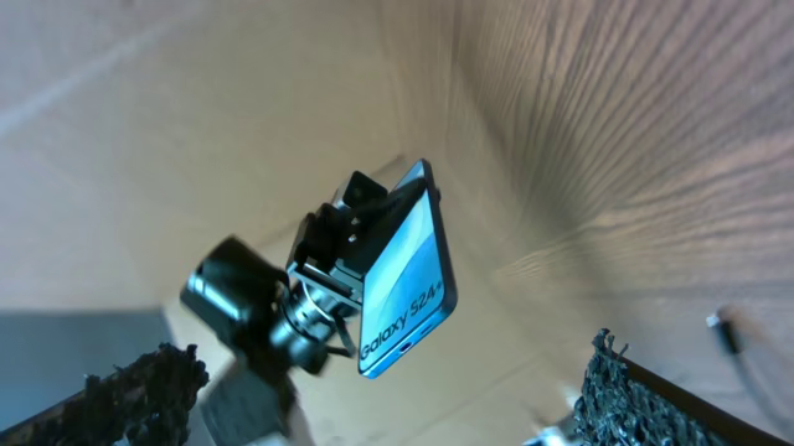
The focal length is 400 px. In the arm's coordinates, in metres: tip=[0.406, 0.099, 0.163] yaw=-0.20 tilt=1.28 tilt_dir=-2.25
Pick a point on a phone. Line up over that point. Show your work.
Phone: at (410, 301)
Where the gripper would land: right of the image
Error right in the image: about -0.002 m
Error up in the image: about -0.114 m
Image right, in the arm's axes = (cos(yaw), sin(yaw)) = (cos(-0.20), sin(-0.20)) = (0.980, -0.199)
Image up, in the arm's axes = (-sin(yaw), cos(yaw)) = (0.199, 0.980)
Move = error right * image right + error up * image up = -0.002 * (0.980, -0.199) + (-0.114) * (0.199, 0.980) = (-0.025, -0.111) m
New position = tip + move = (0.406, 0.099) + (-0.025, -0.111) = (0.381, -0.012) m
Distance to move = sqrt((-0.025)^2 + (-0.111)^2) = 0.114 m
Already lined up (within 0.02 m)? 0.114 >= 0.02, so no
